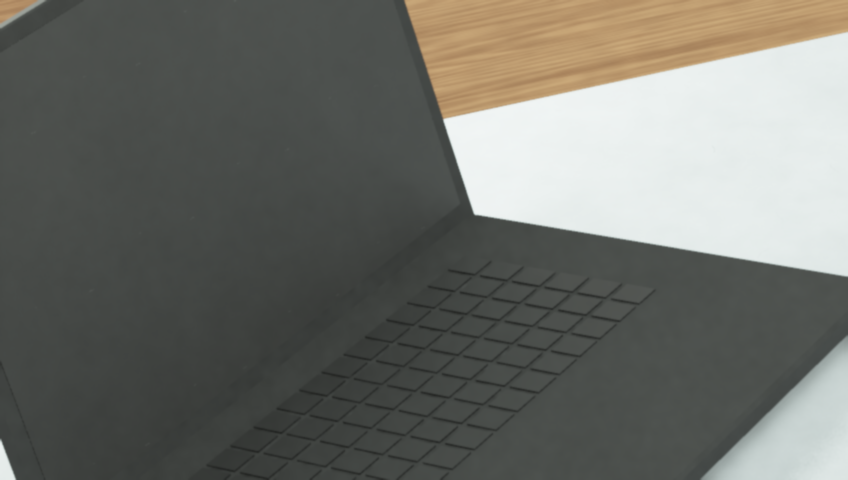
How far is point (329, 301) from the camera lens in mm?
1797

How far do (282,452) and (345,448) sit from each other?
0.096 feet

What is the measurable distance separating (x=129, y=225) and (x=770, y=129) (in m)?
0.43

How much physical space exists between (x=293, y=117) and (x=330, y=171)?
0.04 m

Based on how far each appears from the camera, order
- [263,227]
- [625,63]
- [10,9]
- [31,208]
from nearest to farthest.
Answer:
[31,208] → [263,227] → [625,63] → [10,9]

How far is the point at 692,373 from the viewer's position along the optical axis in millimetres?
1708

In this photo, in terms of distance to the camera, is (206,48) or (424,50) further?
(424,50)

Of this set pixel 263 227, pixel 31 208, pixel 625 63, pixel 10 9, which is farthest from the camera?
pixel 10 9

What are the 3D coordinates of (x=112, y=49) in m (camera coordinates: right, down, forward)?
(-0.144, -0.088, 1.683)

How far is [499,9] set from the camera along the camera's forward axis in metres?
4.60

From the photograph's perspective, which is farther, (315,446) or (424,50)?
(424,50)

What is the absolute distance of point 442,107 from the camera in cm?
434.2

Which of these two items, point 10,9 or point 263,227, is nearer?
point 263,227

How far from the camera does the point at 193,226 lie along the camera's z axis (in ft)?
5.64

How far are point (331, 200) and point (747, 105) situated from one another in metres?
0.30

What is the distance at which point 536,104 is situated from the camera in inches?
80.26

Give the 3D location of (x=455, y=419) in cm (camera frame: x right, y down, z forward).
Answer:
(1.5, 8.3, 169.3)

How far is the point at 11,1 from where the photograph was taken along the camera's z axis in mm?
4827

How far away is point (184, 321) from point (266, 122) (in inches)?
4.55

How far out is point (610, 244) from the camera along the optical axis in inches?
72.47

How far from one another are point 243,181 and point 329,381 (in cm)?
10.5

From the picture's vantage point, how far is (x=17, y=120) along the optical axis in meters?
1.63

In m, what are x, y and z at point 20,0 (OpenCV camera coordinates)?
(-0.533, -0.317, 4.826)
